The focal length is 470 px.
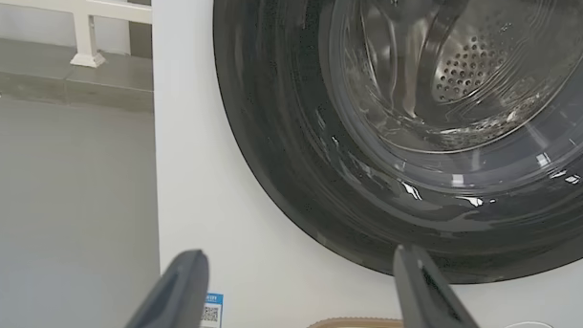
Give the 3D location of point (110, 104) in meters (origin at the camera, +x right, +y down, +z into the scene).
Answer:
(-0.473, -0.151, 1.265)

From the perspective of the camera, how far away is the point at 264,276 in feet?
1.776

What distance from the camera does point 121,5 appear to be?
48.76 inches

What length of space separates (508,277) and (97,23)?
4.013 ft

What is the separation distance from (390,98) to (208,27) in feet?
0.623

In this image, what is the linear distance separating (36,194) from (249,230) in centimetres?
58.0

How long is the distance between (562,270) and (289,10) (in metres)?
0.443

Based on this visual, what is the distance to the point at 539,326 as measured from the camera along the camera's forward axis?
596 millimetres

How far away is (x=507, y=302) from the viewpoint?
57.2cm

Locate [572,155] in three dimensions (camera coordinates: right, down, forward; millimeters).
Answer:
(285, -8, 464)

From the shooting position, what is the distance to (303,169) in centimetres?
44.2

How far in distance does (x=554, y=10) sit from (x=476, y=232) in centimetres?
22.5

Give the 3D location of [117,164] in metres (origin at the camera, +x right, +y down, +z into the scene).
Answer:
(-0.370, 0.004, 1.024)

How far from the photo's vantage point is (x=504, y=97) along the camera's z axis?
480 millimetres

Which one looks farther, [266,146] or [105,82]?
[105,82]

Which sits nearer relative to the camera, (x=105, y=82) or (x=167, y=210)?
(x=167, y=210)

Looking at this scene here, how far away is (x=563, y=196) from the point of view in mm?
459

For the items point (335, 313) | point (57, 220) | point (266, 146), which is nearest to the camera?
point (266, 146)

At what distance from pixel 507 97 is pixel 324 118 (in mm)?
199

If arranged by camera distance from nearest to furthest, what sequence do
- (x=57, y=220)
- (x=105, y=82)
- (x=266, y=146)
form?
(x=266, y=146) → (x=57, y=220) → (x=105, y=82)

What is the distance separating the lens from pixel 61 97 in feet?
4.152

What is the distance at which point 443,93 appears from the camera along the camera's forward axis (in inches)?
18.89

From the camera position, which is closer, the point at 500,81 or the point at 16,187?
the point at 500,81
